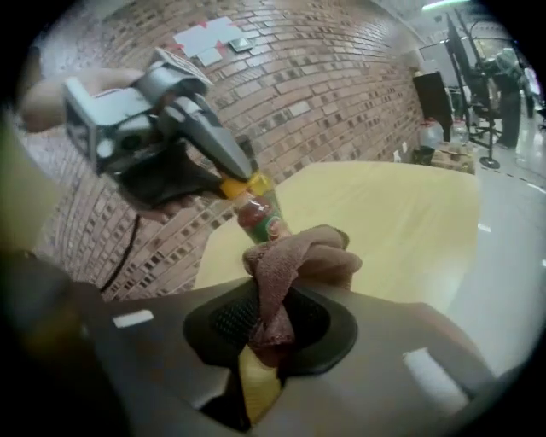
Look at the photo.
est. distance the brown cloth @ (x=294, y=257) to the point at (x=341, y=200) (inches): 8.8
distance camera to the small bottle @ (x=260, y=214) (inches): 6.1
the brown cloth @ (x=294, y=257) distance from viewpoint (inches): 3.3
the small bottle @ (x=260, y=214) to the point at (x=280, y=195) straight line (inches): 13.2
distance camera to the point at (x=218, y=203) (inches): 21.7
